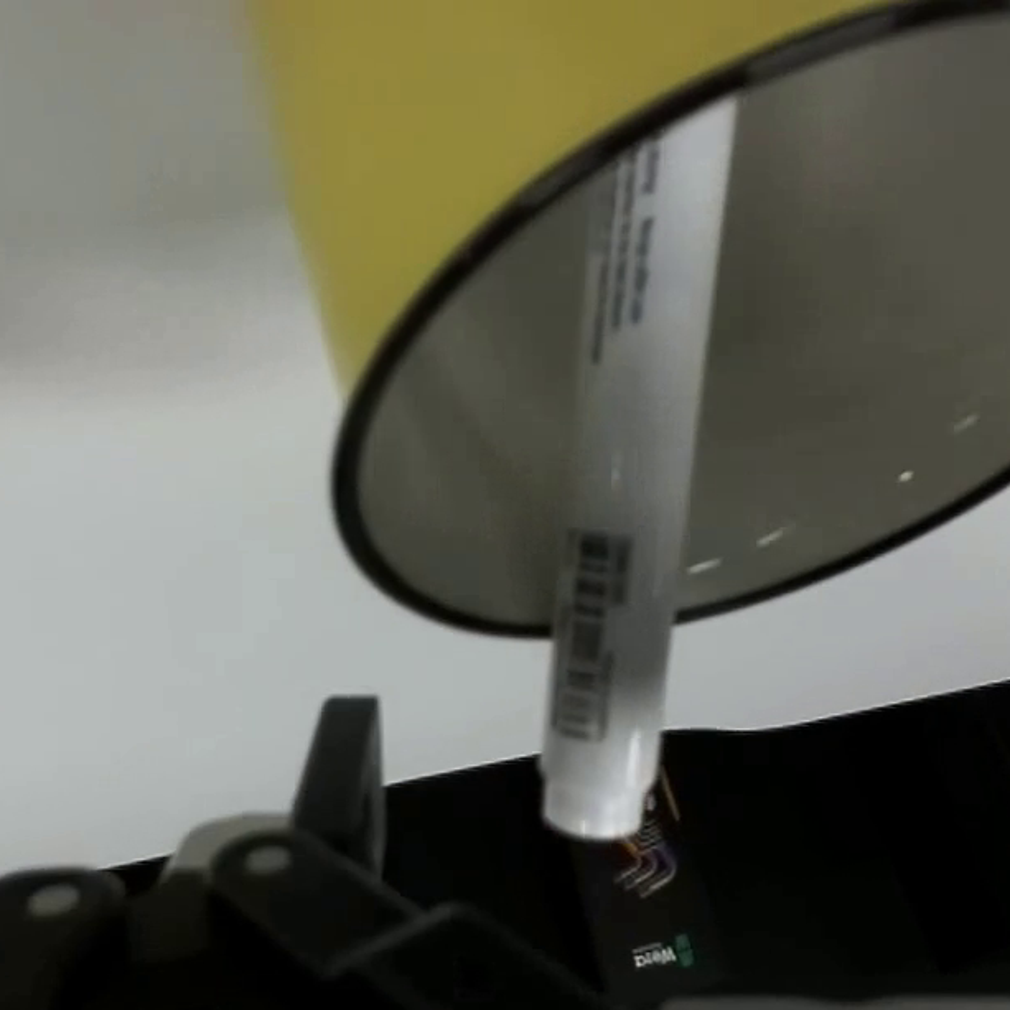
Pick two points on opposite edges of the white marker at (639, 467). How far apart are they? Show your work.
Real size ≈ 1.4 cm
Edge pixels: (572, 459), (690, 473)
Apparent size = √((690 − 572)² + (473 − 459)²) = 119 px
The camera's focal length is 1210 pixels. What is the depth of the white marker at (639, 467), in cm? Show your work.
Depth = focal length × real size ÷ apparent size = 1210 × 1.4 ÷ 119 = 14.2 cm
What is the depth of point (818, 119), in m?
0.145
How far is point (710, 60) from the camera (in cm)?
8.3
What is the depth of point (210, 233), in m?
0.194
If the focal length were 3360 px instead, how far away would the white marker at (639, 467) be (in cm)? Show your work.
Depth = focal length × real size ÷ apparent size = 3360 × 1.4 ÷ 119 = 39.5 cm
